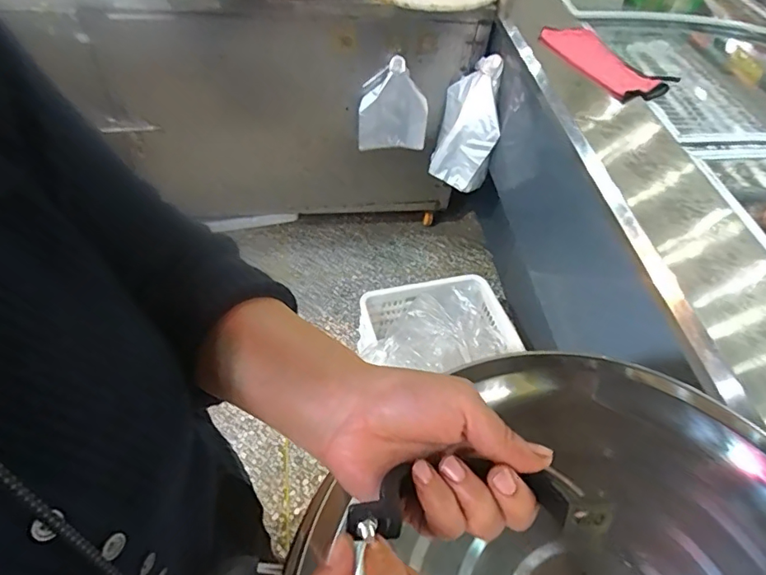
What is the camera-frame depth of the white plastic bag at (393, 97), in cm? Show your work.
Edges: (395, 54), (395, 148)
Physical size across the line of sight ≈ 26.9 cm
Apparent size = 148 - 54 = 94 px
Focal length ≈ 510 px
Distance = focal length × physical size / apparent size = 510 × 26.9 / 94 = 145.9 cm
